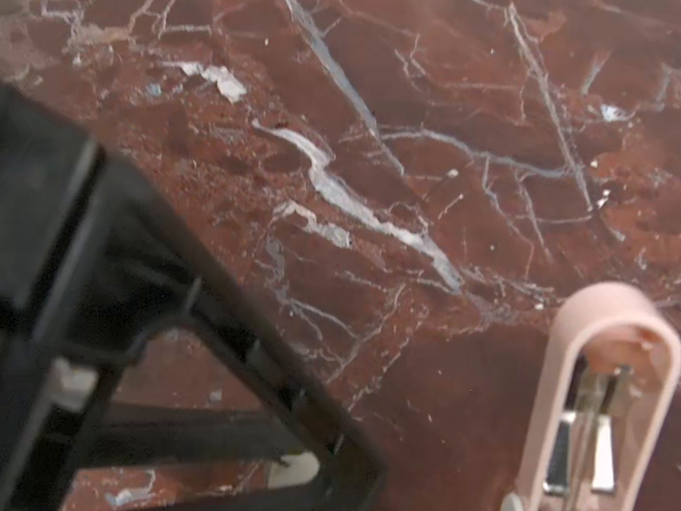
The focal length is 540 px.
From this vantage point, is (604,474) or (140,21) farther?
(140,21)

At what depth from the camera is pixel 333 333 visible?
19.1 centimetres

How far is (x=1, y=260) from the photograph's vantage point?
54 millimetres

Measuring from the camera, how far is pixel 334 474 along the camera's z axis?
0.10 metres

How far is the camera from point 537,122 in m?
0.25

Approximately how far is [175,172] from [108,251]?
7.65 inches

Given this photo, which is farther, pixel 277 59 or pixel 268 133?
pixel 277 59

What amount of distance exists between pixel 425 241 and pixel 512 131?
0.236 ft

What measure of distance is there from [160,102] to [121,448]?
201 mm

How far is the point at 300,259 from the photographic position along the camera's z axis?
0.693 feet

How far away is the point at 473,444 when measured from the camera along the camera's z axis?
16.5 cm

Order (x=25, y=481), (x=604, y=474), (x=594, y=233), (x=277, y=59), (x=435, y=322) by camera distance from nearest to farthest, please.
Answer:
(x=25, y=481) → (x=604, y=474) → (x=435, y=322) → (x=594, y=233) → (x=277, y=59)

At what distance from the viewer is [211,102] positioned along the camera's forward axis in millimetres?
273

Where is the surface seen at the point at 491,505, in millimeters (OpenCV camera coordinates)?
(44, 69, 154)

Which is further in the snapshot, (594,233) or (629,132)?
(629,132)

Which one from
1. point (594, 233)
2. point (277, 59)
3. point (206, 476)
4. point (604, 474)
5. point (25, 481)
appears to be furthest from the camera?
point (277, 59)

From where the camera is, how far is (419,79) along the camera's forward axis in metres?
0.27

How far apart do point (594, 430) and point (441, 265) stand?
0.09m

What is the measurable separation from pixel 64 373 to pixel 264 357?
0.095 ft

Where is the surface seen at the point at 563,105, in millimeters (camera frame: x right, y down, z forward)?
(101, -63, 257)

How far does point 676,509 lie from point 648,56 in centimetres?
20.6

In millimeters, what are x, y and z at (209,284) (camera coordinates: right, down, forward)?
(-17, 4, 69)

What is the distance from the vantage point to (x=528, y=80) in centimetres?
26.9
